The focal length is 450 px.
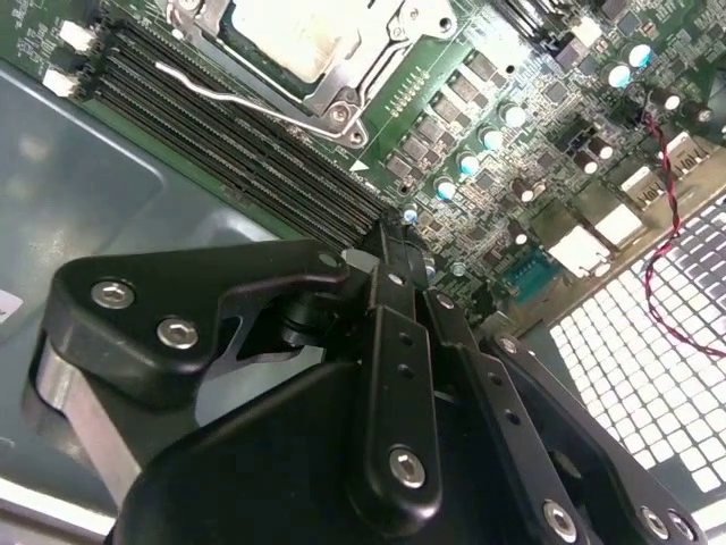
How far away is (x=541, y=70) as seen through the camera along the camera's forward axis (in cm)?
18.0

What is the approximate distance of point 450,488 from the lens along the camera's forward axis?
0.229ft

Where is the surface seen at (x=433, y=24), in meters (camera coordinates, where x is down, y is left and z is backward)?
(-0.094, -0.028, -0.171)

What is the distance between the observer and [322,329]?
111mm

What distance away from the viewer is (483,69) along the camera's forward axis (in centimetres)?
17.9

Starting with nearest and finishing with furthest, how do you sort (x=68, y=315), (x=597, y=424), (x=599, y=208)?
(x=68, y=315) → (x=597, y=424) → (x=599, y=208)

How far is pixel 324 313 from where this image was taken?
109mm

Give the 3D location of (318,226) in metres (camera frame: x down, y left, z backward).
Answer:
(-0.021, 0.021, -0.219)

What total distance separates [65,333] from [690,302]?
0.184 m

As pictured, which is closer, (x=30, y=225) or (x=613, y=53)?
(x=613, y=53)

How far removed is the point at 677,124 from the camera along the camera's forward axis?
0.184 m

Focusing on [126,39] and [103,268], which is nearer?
[103,268]

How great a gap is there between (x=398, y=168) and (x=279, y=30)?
7.1 cm

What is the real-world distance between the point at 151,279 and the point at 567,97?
179mm

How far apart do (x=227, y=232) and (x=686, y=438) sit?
0.196m

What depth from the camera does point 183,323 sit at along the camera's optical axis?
7.2 centimetres

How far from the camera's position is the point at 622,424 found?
154 mm

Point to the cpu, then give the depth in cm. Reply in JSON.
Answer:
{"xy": [283, 33], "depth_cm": 16.8}
